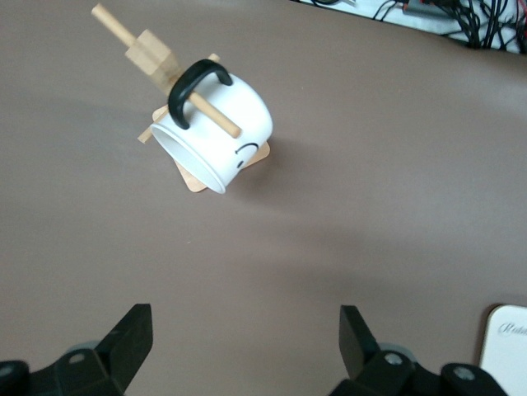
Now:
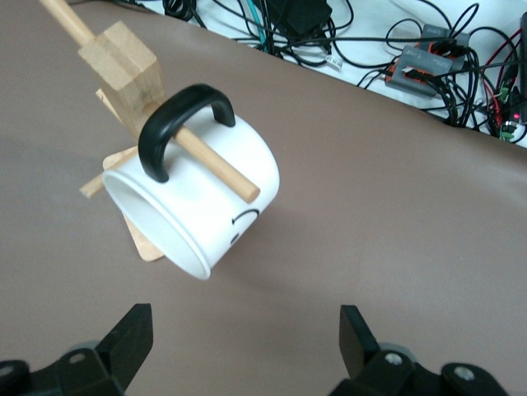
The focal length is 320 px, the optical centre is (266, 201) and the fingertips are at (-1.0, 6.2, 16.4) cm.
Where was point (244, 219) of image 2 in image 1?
[244, 150]
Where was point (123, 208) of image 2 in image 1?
[168, 150]
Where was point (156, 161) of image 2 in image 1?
[179, 115]
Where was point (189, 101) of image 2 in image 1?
[196, 73]
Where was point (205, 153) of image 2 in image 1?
[207, 108]
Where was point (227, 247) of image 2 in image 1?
[235, 170]
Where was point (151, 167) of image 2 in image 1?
[177, 120]
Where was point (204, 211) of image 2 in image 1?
[214, 146]
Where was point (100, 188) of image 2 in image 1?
[150, 136]
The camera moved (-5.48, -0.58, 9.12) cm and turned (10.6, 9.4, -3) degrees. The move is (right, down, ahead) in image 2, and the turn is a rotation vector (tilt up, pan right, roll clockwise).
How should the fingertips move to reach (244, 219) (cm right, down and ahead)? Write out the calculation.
Match in image 1: (244, 150)
Lens distortion: small
Corrected for the turn = (244, 150) rotated by (-10.6, -9.4, 3) degrees = (192, 207)
Shift in x = 192 - 244 = -52 px
Pixels from centre = 192 - 266 = -74 px
Depth = (focal length * move right - pixels from centre * move ahead) / shift = (320 * (-5.48) - (-74) * 9.12) / (-52) = (-1753.6 - (-674.88)) / (-52) = -1078.72 / (-52) = 20.7 cm
Right of the camera = (x - centre x) * depth / focal length = (244 - 266) * 20.7 / 320 = -1.4 cm
Down from the camera = (y - centre y) * depth / focal length = (219 - 201) * 20.7 / 320 = 1.2 cm
Offset = (right, down, depth) - fingertips = (-1.4, 1.2, 20.7) - (-1.0, 6.2, 16.4) = (-0.4, -5.0, 4.3) cm
Would closing now pinch that exact spot? no
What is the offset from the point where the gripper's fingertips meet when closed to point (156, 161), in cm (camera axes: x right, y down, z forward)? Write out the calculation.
Match in image 1: (179, 115)
Lens distortion: small
Corrected for the turn = (179, 115) rotated by (-10.6, -9.4, 3) degrees = (127, 167)
Shift in x = 127 - 156 = -29 px
Pixels from centre = 127 - 266 = -139 px
Depth = (focal length * move right - pixels from centre * move ahead) / shift = (320 * (-5.48) - (-139) * 9.12) / (-29) = (-1753.6 - (-1267.68)) / (-29) = -485.92 / (-29) = 16.8 cm
Right of the camera = (x - centre x) * depth / focal length = (156 - 266) * 16.8 / 320 = -5.8 cm
Down from the camera = (y - centre y) * depth / focal length = (161 - 201) * 16.8 / 320 = -2.1 cm
Offset = (right, down, depth) - fingertips = (-5.8, -2.1, 16.8) - (-1.0, 6.2, 16.4) = (-4.8, -8.3, 0.4) cm
Would closing now pinch that exact spot? no
